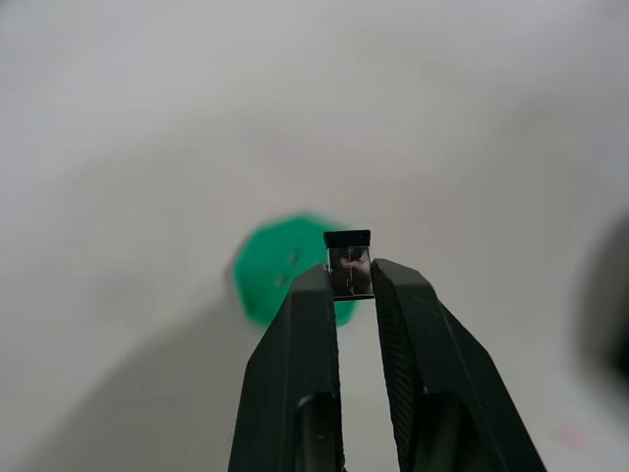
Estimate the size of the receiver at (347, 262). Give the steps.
True size: about 1.9 cm
Endpoints: (346, 231), (350, 300)
Size in pixels = sqrt((350 - 346)^2 + (300 - 231)^2) = 69 px
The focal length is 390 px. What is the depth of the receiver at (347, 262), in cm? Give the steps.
Distance = focal length * true size / size in pixels = 390 * 1.9 / 69 = 10.7 cm
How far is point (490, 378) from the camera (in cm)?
6.3
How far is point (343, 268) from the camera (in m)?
0.101
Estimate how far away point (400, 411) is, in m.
0.071
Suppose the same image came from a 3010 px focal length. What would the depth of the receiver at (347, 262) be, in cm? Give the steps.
Distance = focal length * true size / size in pixels = 3010 * 1.9 / 69 = 82.9 cm
